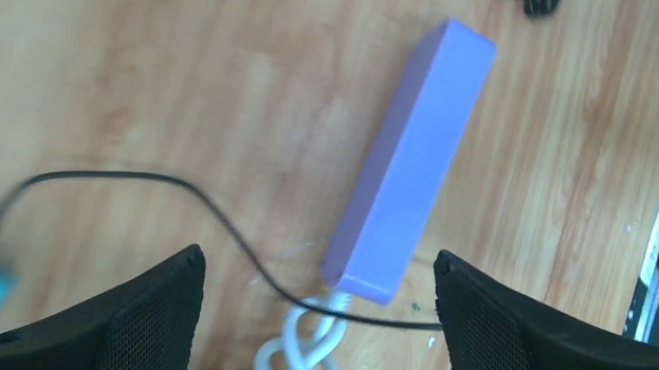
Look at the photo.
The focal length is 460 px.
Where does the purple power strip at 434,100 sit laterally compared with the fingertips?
That's 59 mm to the right.
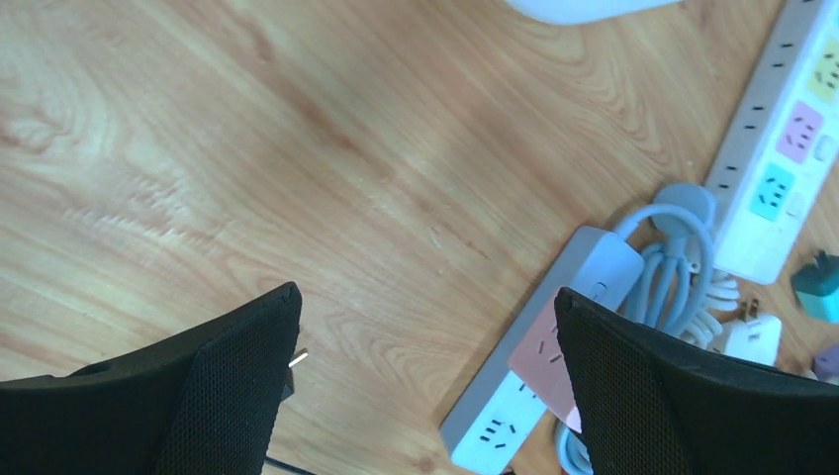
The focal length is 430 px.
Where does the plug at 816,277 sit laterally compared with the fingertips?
That's 330 mm to the right.
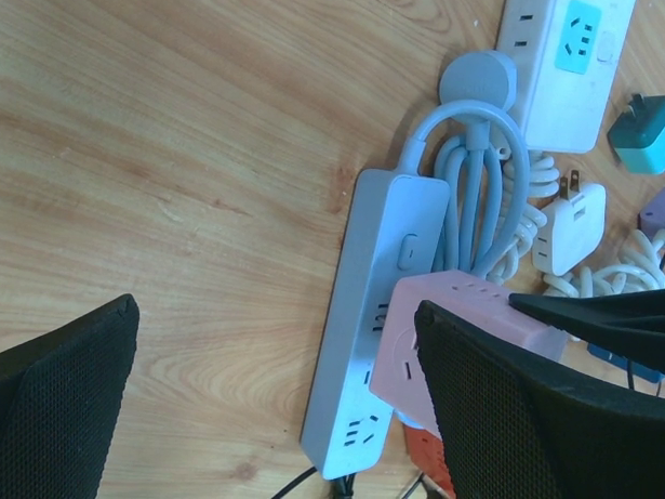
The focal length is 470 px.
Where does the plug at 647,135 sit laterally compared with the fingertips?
That's 264 mm to the right.
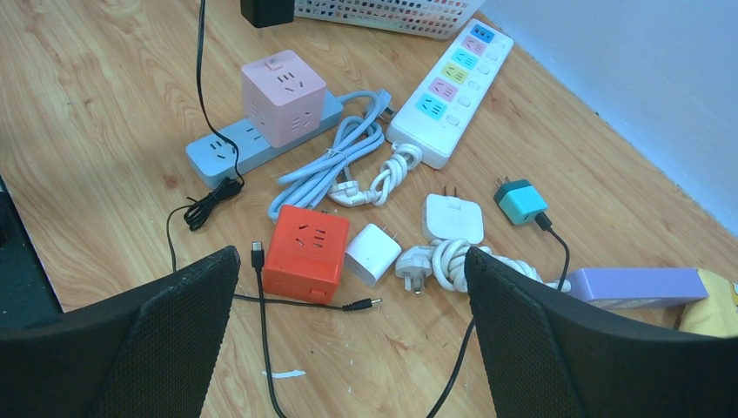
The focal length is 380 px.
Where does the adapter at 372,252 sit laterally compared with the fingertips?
That's 12 mm to the right.
